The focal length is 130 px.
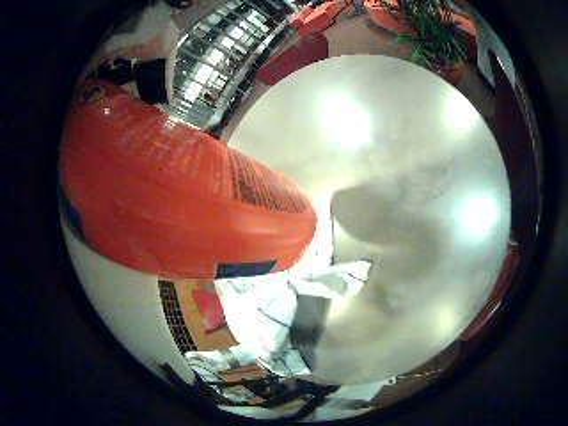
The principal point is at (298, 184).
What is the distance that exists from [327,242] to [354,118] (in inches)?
8.26

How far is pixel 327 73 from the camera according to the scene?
0.937 feet

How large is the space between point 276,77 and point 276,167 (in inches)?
27.97

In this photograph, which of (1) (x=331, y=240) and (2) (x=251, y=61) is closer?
(1) (x=331, y=240)

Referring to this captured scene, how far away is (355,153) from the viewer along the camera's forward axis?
0.197m

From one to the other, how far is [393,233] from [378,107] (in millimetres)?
193

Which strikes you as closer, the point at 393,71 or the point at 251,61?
the point at 393,71

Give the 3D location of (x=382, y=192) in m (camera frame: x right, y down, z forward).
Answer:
(0.109, 0.019, 0.160)

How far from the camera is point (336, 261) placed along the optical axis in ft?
0.567

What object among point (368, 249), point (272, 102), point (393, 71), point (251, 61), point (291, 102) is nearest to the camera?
point (368, 249)

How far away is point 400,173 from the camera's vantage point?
15.0 centimetres

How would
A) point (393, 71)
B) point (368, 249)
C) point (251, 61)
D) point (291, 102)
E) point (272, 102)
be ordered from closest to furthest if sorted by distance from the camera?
point (368, 249), point (393, 71), point (291, 102), point (272, 102), point (251, 61)

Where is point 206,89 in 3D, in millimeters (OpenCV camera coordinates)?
(-3019, -2851, 3195)

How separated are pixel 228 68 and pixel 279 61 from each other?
4.579 metres

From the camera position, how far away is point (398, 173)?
15.1 cm

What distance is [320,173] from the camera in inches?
9.06

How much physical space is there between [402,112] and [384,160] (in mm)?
85

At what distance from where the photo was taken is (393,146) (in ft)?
0.531

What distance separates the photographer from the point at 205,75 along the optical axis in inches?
118.55

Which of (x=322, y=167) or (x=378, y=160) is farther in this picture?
(x=322, y=167)

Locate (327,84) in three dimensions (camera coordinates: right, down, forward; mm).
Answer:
(64, -224, 275)

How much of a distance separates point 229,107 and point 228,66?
1473 millimetres

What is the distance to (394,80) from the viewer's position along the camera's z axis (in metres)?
0.170
